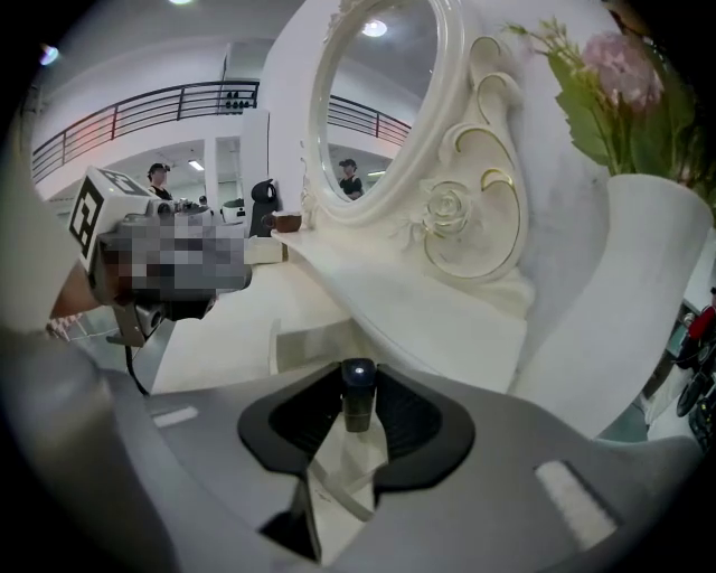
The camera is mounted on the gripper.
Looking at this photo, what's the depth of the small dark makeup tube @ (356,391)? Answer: 0.098 meters.
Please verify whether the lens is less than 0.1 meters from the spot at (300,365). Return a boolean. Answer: False
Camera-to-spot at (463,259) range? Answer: 0.186 meters.
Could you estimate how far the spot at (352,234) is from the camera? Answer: 0.373 meters.
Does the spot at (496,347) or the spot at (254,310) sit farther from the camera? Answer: The spot at (254,310).
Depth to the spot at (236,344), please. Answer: 0.214 meters.
